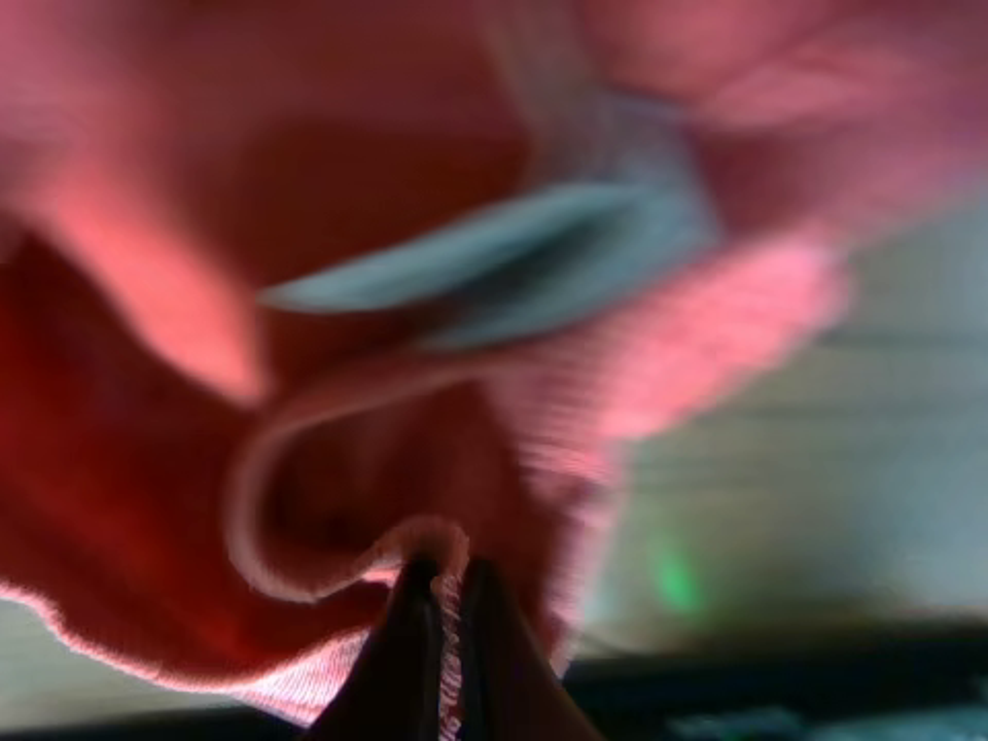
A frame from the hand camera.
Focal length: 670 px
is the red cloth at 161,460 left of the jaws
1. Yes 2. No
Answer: 1
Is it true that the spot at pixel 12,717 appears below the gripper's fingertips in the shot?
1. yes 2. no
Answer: 1
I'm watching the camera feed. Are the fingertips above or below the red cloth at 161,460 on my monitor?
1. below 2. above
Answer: 1
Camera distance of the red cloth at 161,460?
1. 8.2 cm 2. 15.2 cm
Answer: 2
